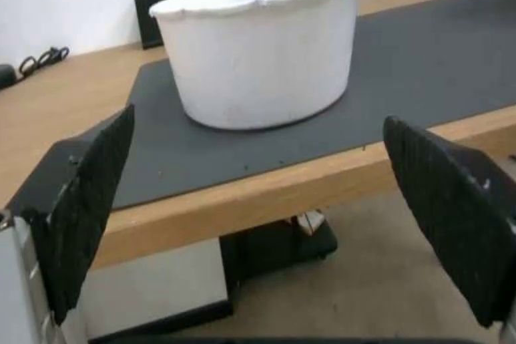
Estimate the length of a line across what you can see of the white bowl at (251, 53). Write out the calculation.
True size ≈ 18.0 cm
Edge pixels: (172, 70), (353, 33)
Size in pixels = sqrt((353 - 172)^2 + (70 - 33)^2) = 185 px
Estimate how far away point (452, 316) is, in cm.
100.0
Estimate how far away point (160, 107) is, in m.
0.404
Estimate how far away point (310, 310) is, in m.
1.085
